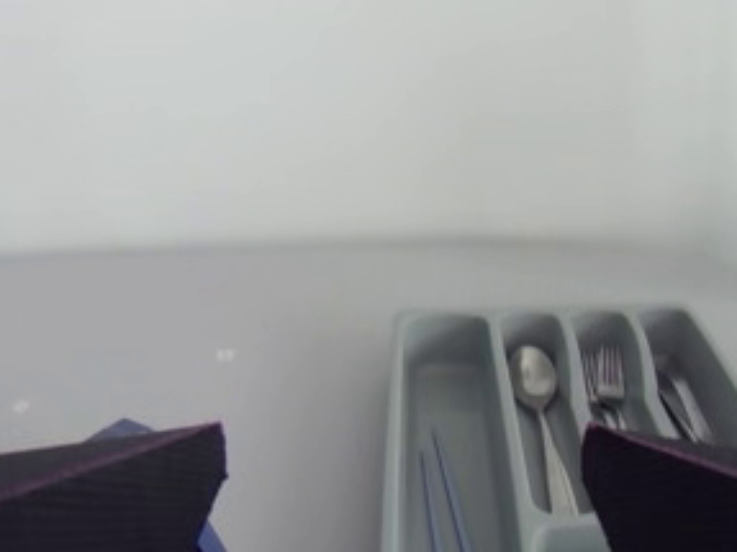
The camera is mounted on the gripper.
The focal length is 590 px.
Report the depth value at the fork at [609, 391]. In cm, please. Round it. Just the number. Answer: 47
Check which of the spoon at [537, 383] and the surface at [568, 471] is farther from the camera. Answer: spoon at [537, 383]
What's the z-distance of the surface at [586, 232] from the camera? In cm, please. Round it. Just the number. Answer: 79
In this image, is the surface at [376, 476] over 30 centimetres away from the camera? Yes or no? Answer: yes
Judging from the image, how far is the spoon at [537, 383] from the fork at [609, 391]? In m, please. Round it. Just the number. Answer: 0.07
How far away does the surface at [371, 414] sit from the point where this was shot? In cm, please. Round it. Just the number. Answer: 50
